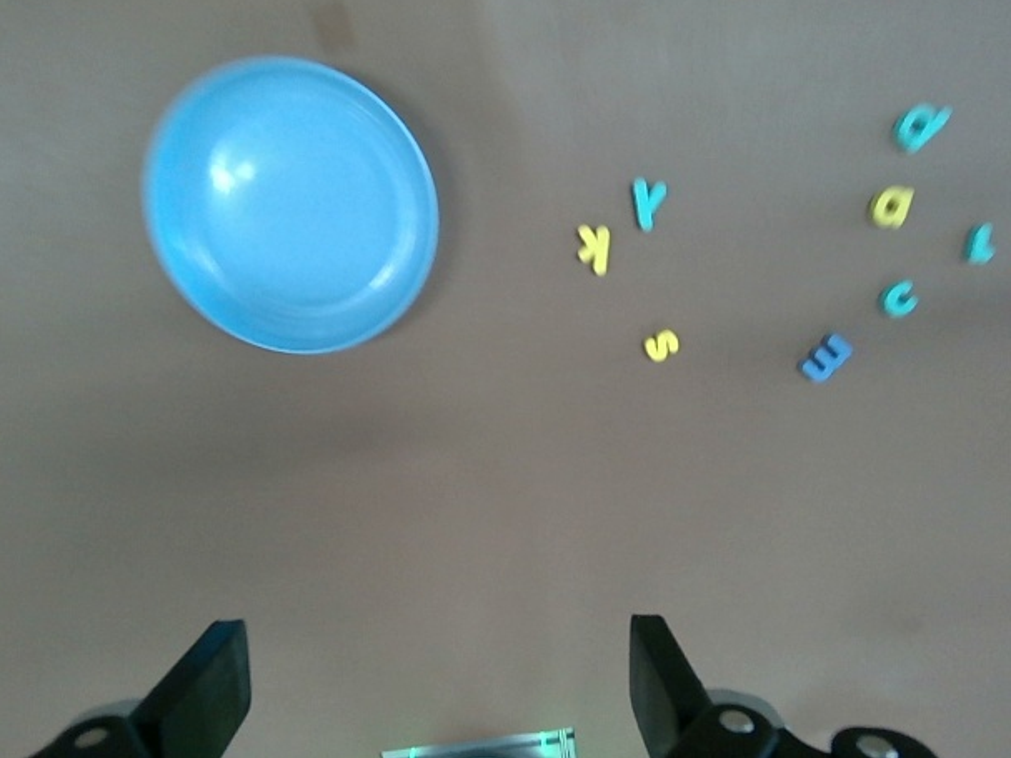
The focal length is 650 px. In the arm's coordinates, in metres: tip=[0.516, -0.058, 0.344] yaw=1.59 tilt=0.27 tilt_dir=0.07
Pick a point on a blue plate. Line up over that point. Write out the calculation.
Blue plate: at (290, 199)
Spot straight below the gripper: (461, 307)
Gap right in the image ≈ -0.119 m
Gap up in the image ≈ 0.083 m
Image right, in the arm's axes = (cos(yaw), sin(yaw)) = (cos(1.59), sin(1.59)) = (-0.019, 1.000)
Image up, in the arm's axes = (-sin(yaw), cos(yaw)) = (-1.000, -0.019)
Move = gap right · image right + gap up · image up = -0.119 · (-0.019, 1.000) + 0.083 · (-1.000, -0.019) = (-0.081, -0.121) m
Target = tip + move = (0.516, -0.058) + (-0.081, -0.121) = (0.435, -0.179) m
Distance to move = √((-0.081)² + (-0.121)²) = 0.146 m
Lined up to begin with (within 0.02 m)? 0.146 ≥ 0.02, so no
